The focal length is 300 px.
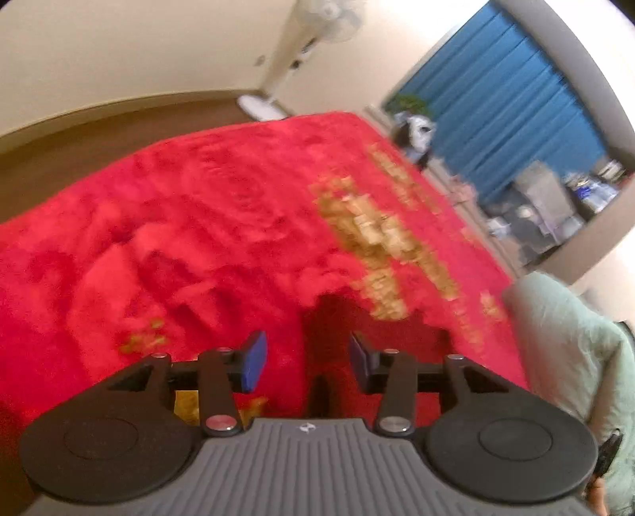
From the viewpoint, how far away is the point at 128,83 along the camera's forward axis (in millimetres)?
923

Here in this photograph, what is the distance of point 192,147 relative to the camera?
39.6cm

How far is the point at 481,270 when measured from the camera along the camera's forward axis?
1141 mm

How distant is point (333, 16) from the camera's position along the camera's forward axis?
1.29 meters

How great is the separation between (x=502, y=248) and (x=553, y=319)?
4.310 feet

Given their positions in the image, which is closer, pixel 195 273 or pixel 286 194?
pixel 195 273

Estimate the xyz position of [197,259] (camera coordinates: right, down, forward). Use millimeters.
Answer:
(-112, -6, 280)

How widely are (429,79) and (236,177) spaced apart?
2556 millimetres

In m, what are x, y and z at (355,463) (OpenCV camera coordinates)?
(0.009, 0.039, 0.048)

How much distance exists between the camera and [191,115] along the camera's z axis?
1392 mm

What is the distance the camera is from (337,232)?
500mm

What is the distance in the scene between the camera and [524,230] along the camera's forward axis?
1.92 m

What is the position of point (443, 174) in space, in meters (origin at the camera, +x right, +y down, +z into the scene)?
(0.993, -0.682, 1.956)

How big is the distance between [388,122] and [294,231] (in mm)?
1854

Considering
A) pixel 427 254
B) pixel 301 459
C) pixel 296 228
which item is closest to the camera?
pixel 301 459

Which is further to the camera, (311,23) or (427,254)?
(311,23)

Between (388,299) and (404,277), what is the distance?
115 mm

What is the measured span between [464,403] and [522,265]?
2689mm

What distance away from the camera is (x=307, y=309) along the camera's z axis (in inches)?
13.38

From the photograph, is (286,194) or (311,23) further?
(311,23)

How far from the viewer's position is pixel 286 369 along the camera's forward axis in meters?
0.27

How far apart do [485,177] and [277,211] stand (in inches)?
104.41

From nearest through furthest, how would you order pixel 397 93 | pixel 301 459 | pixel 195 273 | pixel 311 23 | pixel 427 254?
1. pixel 301 459
2. pixel 195 273
3. pixel 427 254
4. pixel 311 23
5. pixel 397 93
